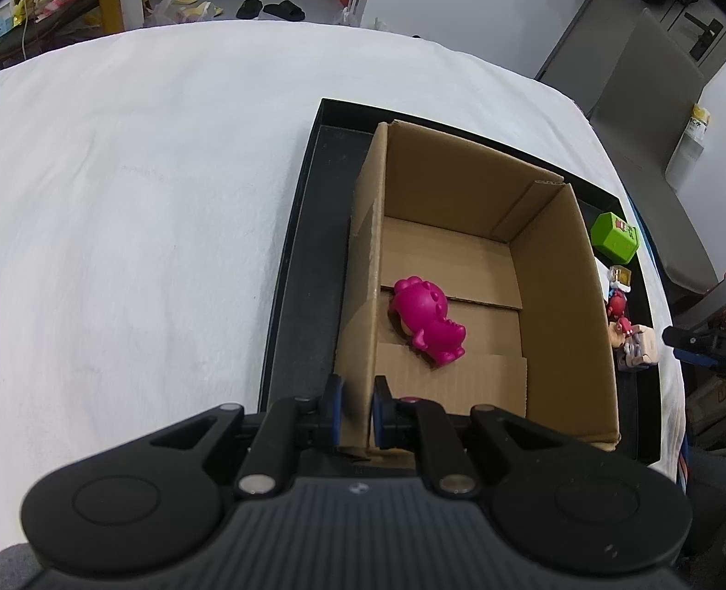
distance from the surface at (644, 197) to the surface at (372, 581) is roughly 785 millimeters
Along the viewing axis, the surface at (137, 275) lies beyond the surface at (372, 581) by 178 millimeters.
Along the camera's viewing axis, the surface at (592, 417) is 149 millimeters out.
Out of the surface at (644, 197) and the surface at (490, 335), closest to the camera is the surface at (490, 335).
The distance from the camera to the surface at (328, 365) is 219 millimeters.
The scene depth at the surface at (601, 296) is 168 millimeters.
